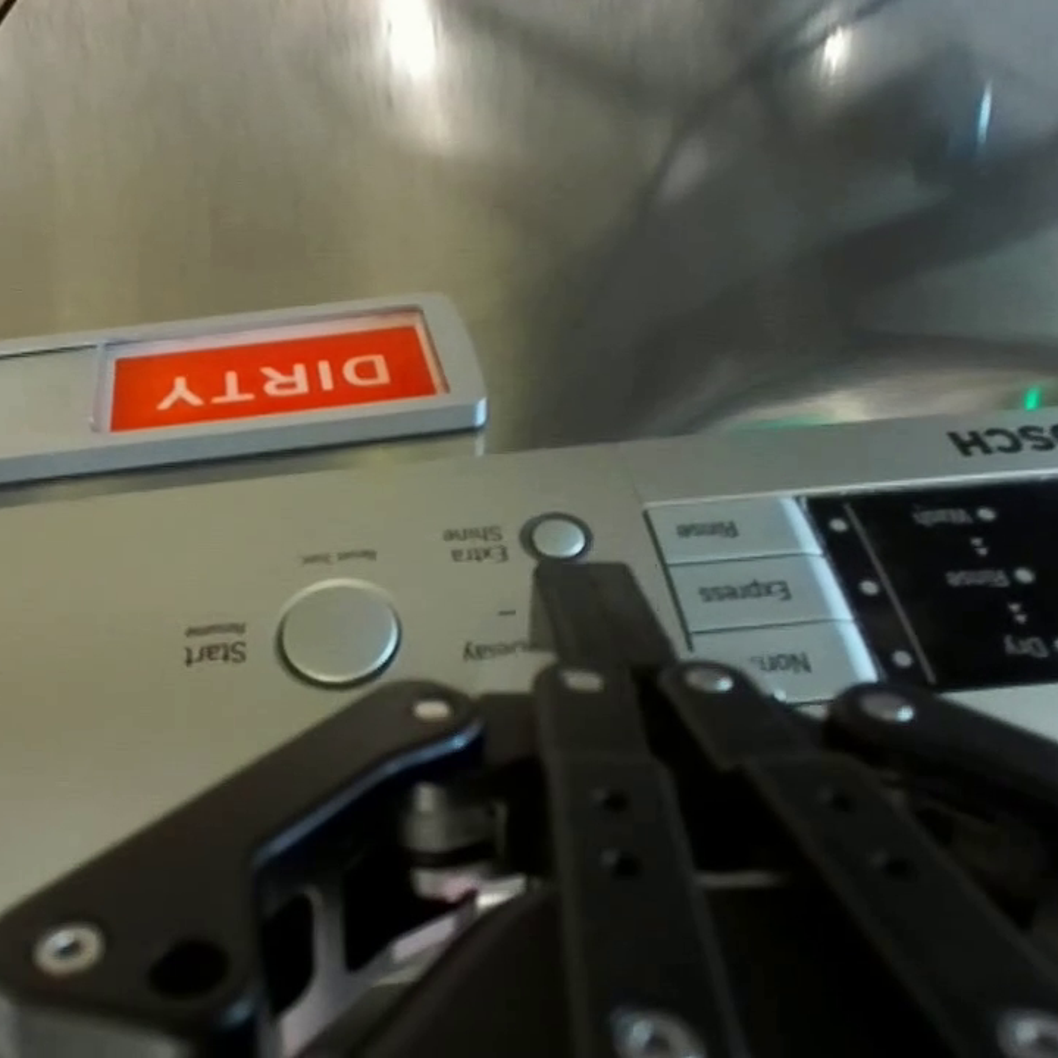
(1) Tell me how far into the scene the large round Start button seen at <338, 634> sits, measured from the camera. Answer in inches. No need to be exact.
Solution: 7 in
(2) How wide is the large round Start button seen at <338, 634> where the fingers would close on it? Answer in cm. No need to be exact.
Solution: 2 cm
